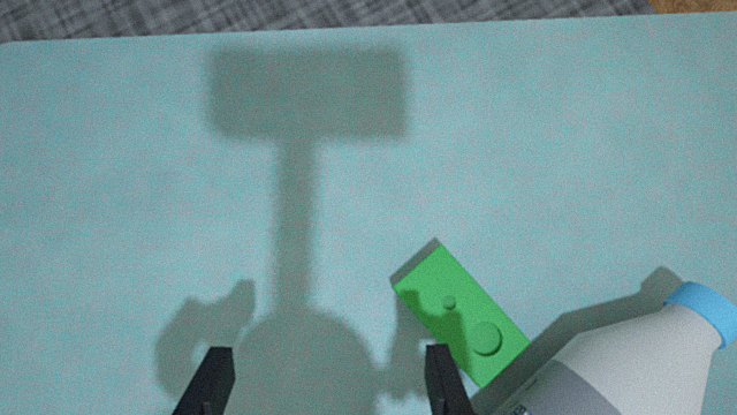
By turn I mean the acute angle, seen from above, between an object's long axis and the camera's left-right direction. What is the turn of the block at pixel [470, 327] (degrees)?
49

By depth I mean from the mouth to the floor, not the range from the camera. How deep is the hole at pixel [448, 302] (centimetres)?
0.4

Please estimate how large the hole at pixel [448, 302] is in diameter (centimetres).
0.7

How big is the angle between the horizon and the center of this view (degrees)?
79

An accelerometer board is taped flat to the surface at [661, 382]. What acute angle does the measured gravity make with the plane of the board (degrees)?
63

